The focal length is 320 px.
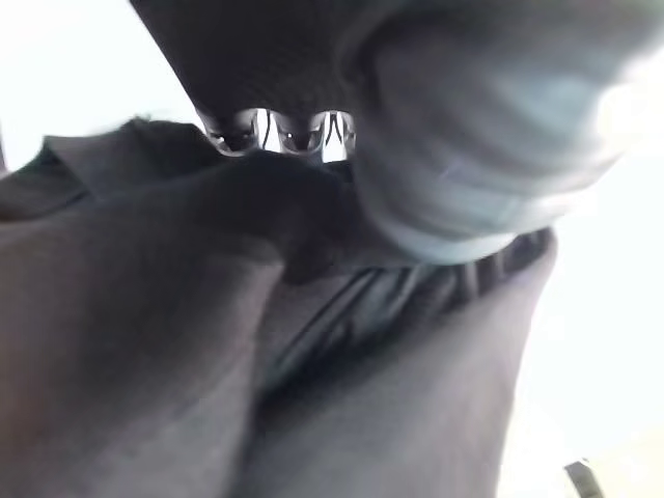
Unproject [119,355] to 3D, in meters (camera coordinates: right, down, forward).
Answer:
(-0.046, 0.019, 0.069)

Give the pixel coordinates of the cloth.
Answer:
(157,363)

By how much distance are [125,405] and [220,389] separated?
18 mm

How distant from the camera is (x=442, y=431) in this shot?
81 mm

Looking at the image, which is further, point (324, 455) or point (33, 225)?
point (33, 225)

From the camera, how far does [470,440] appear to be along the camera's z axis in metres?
0.087

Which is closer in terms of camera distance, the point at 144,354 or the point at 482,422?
the point at 144,354

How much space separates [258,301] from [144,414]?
3.1 centimetres

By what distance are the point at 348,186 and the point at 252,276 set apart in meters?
0.032

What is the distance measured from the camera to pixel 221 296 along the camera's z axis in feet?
0.247

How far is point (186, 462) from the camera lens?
64 millimetres

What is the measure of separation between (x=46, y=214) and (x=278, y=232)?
0.257ft

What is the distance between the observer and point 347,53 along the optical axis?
4.8cm

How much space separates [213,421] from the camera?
0.067 metres

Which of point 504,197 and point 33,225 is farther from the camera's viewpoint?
point 33,225

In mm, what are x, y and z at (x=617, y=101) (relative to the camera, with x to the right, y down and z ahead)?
(36, -21, 42)

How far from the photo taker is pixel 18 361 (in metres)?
0.067

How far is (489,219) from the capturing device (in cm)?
5.9
